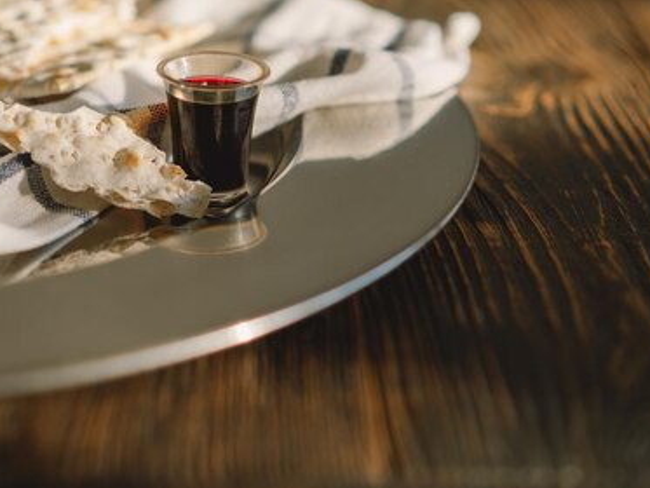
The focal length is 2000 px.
Operator: How much is the width of the red wine in glass, in centimeters?
Robot: 2.1
Operator: how long is the red wine in glass actually, not in the image
(in centimeters)
Robot: 3.0
Operator: Give me the range from the camera to the small glass cup. (in centimeters)
Robot: 49.7
Operator: Please tell me the depth of the red wine in glass as seen from the camera. (in centimeters)
Robot: 49.8
